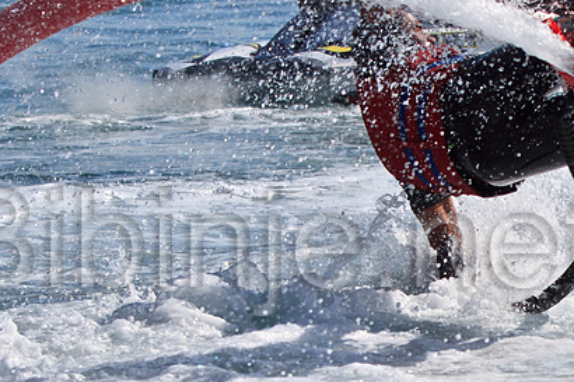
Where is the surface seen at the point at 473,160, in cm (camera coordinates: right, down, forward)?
(74, -12, 1135)

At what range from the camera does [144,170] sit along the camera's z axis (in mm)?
17130

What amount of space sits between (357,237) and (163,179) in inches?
121

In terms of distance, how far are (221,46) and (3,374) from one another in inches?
578

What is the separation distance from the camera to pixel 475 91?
11.4 meters

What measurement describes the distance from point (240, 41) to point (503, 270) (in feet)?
42.1

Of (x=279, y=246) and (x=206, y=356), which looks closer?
(x=206, y=356)

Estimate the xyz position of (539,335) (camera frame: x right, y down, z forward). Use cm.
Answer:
(98, 56, 1115)

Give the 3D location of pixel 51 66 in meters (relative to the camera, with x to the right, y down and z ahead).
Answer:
(-1.87, -0.99, 22.88)

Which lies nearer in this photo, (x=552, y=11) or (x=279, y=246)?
(x=552, y=11)

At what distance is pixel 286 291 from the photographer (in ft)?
40.0

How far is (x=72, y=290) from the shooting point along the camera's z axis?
1241 cm

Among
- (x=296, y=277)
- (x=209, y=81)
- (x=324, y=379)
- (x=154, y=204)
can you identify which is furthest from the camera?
(x=209, y=81)

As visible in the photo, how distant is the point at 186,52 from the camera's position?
971 inches

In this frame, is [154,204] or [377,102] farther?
[154,204]

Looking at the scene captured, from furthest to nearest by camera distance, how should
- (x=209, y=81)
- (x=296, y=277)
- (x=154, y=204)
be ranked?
1. (x=209, y=81)
2. (x=154, y=204)
3. (x=296, y=277)

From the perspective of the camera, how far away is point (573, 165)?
1117cm

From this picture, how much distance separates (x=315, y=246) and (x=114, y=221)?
58.1 inches

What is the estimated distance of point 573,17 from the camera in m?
10.6

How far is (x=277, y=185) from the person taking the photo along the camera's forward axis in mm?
16379

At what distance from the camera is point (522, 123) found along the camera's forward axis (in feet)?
36.6

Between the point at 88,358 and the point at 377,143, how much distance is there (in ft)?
5.93

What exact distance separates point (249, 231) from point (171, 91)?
7081mm
